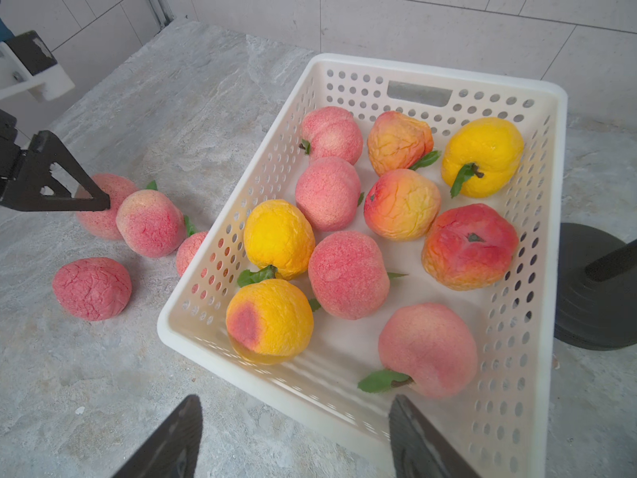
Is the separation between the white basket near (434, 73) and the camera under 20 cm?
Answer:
No
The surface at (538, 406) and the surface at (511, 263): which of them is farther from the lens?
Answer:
The surface at (511, 263)
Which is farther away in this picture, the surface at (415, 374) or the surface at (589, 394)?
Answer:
The surface at (589, 394)
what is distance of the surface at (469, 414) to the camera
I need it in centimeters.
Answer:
Around 22.3 cm
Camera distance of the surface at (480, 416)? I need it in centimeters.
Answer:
Around 20.8 cm
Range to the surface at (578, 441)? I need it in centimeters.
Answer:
Around 22.2 cm
